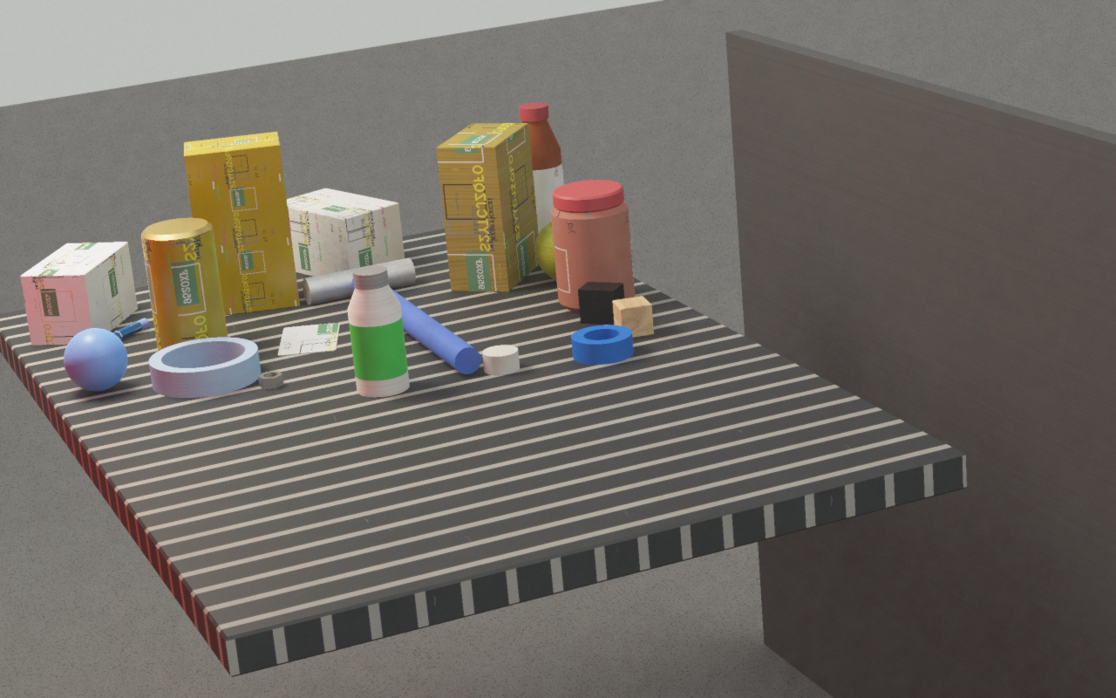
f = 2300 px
Q: When you look at this photo, can you tell me which of the two, the spot at pixel (747, 125) or the can at (183, 281), is positioned farther away from the camera that took it?
A: the can at (183, 281)
B: the spot at pixel (747, 125)
A: B
Q: When you look at this photo, can you tell me which of the two, the box at (245, 218) or the spot at pixel (772, 329), is positioned farther away from the camera that took it?
A: the box at (245, 218)
B: the spot at pixel (772, 329)
A: B
Q: When you look at this photo, can you tell me which of the two, the spot at pixel (697, 622) or the jar at (590, 238), is positioned farther away from the camera that took it?
A: the jar at (590, 238)
B: the spot at pixel (697, 622)
A: B
Q: When you look at this photo, can you tell me which of the two, the spot at pixel (880, 94) or the spot at pixel (161, 431), is positioned farther away from the camera that took it?
A: the spot at pixel (161, 431)
B: the spot at pixel (880, 94)
A: B
